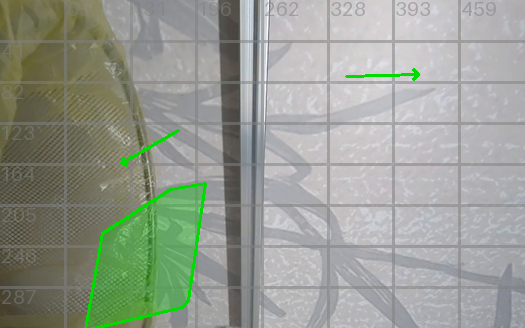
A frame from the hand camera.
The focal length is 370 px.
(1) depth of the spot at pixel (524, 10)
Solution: Roughly 43.9 cm
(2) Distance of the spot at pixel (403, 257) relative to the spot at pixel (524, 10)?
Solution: Roughly 32.0 cm
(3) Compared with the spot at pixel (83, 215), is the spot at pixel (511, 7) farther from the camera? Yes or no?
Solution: Yes
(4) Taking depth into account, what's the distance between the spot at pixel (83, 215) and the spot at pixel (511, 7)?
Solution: Roughly 46.8 cm
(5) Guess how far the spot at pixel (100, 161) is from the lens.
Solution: Roughly 32.3 cm
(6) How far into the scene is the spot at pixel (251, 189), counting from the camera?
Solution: Roughly 47.8 cm
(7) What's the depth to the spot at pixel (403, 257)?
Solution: Roughly 59.0 cm
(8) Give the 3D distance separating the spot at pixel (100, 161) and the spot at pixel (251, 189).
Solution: Roughly 20.5 cm
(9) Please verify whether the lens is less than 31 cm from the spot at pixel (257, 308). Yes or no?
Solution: No
